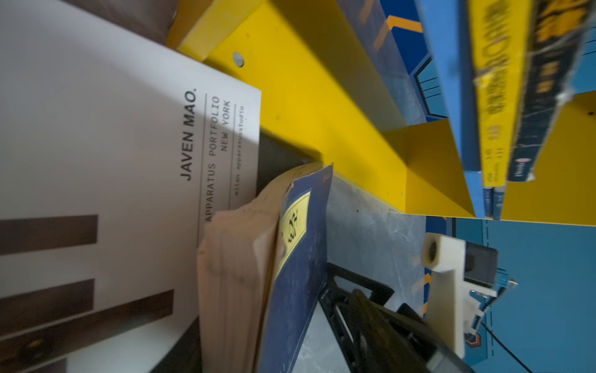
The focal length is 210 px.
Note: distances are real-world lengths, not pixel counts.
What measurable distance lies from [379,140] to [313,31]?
205 mm

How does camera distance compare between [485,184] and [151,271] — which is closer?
[151,271]

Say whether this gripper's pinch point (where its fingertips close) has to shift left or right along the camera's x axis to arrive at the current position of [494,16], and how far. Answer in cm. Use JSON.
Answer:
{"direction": "right", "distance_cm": 6.4}

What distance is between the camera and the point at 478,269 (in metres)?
0.172

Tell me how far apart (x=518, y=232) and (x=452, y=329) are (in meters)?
0.676

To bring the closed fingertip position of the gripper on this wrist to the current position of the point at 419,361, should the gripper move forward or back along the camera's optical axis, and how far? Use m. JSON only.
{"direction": "back", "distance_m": 0.035}

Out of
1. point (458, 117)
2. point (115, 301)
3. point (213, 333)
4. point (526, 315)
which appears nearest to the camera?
point (213, 333)

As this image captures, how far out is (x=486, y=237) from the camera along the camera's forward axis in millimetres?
632

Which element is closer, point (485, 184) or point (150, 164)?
point (150, 164)

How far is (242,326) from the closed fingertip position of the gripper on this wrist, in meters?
0.029

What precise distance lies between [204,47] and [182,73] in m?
0.016

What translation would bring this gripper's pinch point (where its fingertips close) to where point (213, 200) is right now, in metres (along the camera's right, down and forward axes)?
(-0.042, -0.042, 0.024)

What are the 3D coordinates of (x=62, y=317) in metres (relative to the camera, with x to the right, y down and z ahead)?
(-0.085, 0.047, 0.078)

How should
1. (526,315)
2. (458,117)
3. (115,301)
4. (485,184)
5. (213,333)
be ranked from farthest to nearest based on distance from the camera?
(526,315) > (485,184) > (458,117) > (115,301) > (213,333)

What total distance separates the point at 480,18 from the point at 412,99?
0.627 metres

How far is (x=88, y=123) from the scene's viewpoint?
8.0cm

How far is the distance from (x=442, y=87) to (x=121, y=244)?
0.160 metres

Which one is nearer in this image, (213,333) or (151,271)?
(213,333)

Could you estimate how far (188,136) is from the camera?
0.348 ft

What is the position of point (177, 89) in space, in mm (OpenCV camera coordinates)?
(-55, -42, 101)

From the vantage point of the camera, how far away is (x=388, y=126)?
40.2 cm

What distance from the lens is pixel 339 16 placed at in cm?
27.2

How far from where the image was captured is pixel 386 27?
17.93 inches

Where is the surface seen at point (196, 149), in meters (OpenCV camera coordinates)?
(-0.049, -0.016, 0.109)

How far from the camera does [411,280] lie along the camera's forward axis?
1.776ft

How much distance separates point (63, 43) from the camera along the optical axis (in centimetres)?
7.4

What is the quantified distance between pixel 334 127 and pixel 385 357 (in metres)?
0.226
